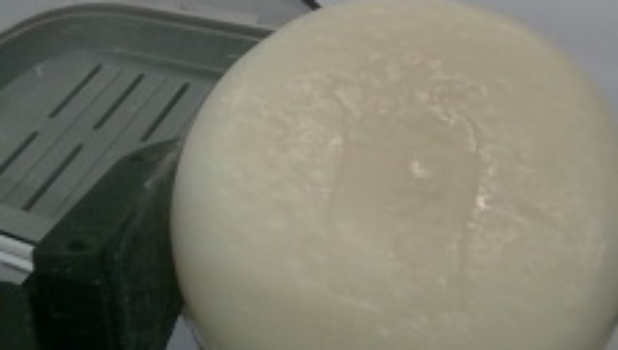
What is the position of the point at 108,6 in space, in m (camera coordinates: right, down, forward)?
(-0.064, -0.054, 0.192)

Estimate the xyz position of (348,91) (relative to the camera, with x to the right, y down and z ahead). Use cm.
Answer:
(0.5, -1.1, 8.0)

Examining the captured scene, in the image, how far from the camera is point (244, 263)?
0.245 feet

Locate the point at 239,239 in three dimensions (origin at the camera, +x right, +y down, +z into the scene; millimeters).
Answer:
(-9, 8, 76)

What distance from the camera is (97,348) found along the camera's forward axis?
69 mm

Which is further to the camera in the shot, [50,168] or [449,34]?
[50,168]

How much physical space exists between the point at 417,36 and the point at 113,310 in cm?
5.2

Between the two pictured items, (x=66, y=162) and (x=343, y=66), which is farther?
(x=66, y=162)

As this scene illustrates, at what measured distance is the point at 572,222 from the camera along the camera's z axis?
0.234ft

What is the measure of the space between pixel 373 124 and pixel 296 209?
0.015 metres

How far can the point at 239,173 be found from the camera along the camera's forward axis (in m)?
0.078

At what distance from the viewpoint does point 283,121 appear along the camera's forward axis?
0.261ft

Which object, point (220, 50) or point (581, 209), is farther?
point (220, 50)

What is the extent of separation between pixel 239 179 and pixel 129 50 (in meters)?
0.131

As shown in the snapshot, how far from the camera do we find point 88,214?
0.076 meters

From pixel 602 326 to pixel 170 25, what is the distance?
6.01 inches

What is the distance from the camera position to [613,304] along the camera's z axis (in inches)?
2.82

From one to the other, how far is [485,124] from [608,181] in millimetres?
17

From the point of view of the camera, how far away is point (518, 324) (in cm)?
6.9

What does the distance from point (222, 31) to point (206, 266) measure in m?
0.116

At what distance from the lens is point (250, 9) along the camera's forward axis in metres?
0.177
